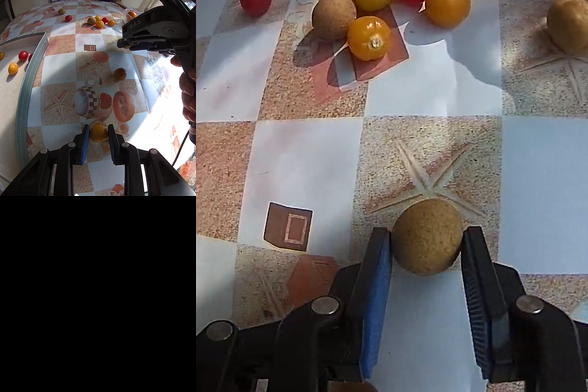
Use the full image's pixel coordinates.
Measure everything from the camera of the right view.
Would you mind estimating how wide the brown round fruit at column 428, row 238 is?
A) 2.4 centimetres
B) 1.2 centimetres
C) 4.7 centimetres
A
Find the depth of the brown round fruit at column 428, row 238.
A) 6.9 centimetres
B) 17.4 centimetres
C) 4.4 centimetres
D) 11.0 centimetres
D
